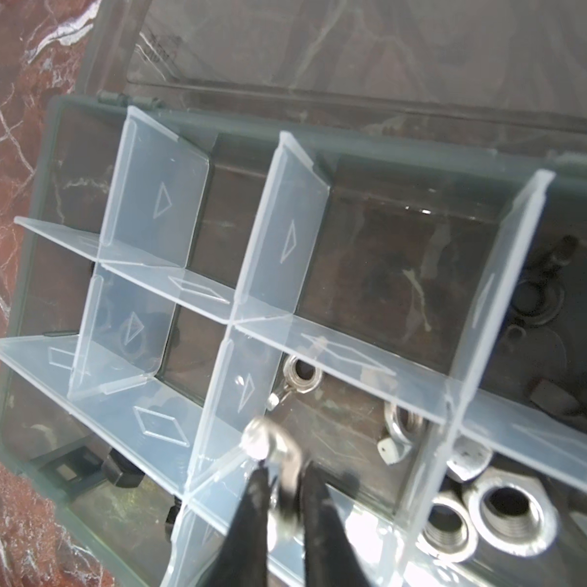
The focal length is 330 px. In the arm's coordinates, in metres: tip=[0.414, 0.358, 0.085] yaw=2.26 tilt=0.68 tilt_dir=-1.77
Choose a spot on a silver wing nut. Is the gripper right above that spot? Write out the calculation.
Silver wing nut: at (270, 439)
Spot straight below the gripper: (277, 485)
Offset right in the image ≈ -0.005 m
Offset up in the image ≈ 0.010 m
Image right, in the arm's axes = (cos(yaw), sin(yaw)) = (cos(2.26), sin(2.26)) = (-0.636, 0.772)
Image up, in the arm's axes = (-sin(yaw), cos(yaw)) = (-0.772, -0.636)
Move = offset right × image right + offset up × image up = -0.005 × (-0.636, 0.772) + 0.010 × (-0.772, -0.636) = (-0.005, -0.010) m
New position = tip + move = (0.414, 0.358) + (-0.005, -0.010) = (0.409, 0.348) m
Length of the move = √((-0.005)² + (-0.010)²) = 0.011 m
Lined up (within 0.02 m)? 0.011 < 0.02, so yes
